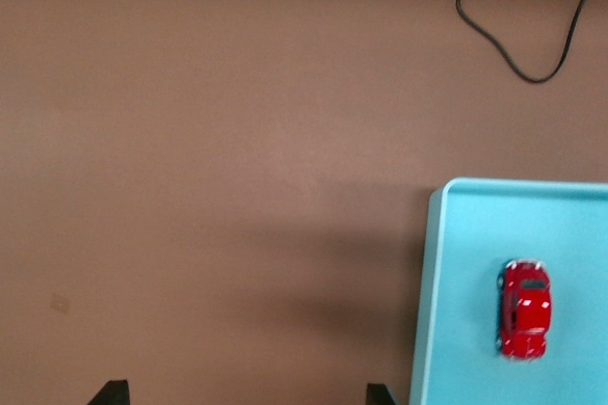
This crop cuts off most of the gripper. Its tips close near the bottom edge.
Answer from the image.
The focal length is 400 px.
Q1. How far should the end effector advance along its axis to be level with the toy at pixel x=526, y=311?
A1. Around 9.8 inches

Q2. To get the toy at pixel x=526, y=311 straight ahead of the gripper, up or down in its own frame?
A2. Down

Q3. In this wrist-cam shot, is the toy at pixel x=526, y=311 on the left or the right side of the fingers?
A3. Right

